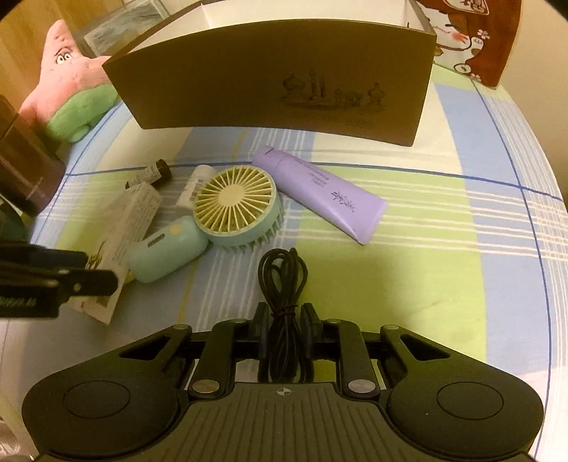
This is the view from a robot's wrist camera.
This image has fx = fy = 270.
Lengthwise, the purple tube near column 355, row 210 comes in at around 0.110 m.
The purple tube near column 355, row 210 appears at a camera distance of 0.192 m.
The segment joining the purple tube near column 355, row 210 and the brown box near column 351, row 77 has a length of 0.108 m.
